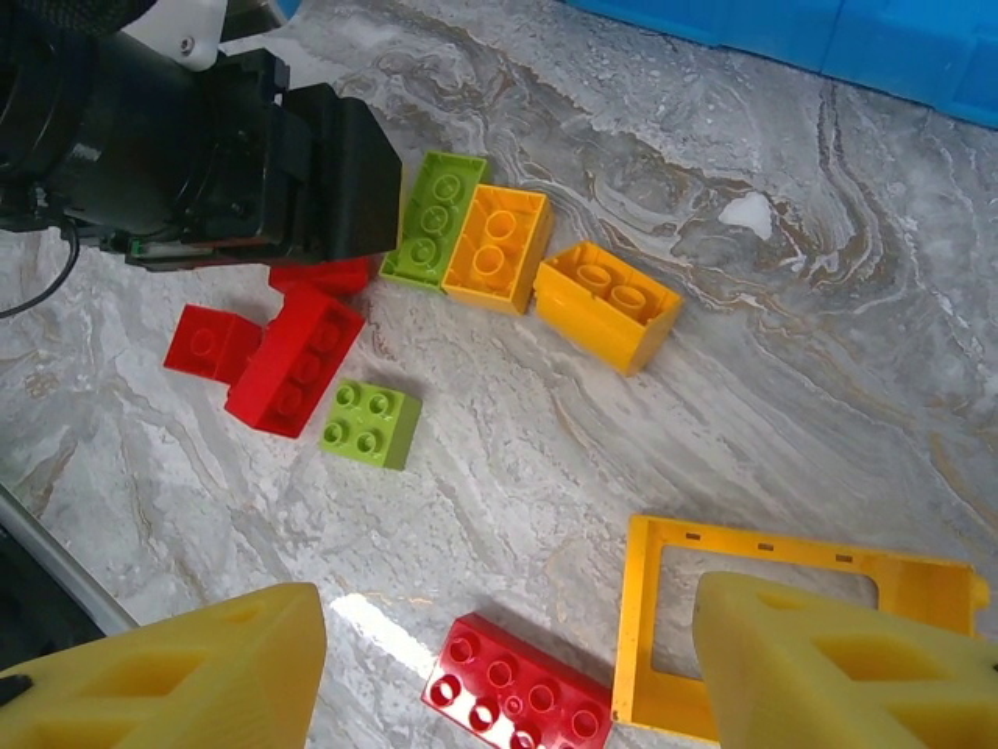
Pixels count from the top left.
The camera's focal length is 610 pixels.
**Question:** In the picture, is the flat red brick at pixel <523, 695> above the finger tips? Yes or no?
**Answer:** no

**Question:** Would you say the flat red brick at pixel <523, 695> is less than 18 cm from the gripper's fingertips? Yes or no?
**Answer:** yes

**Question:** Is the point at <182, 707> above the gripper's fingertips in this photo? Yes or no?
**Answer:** no

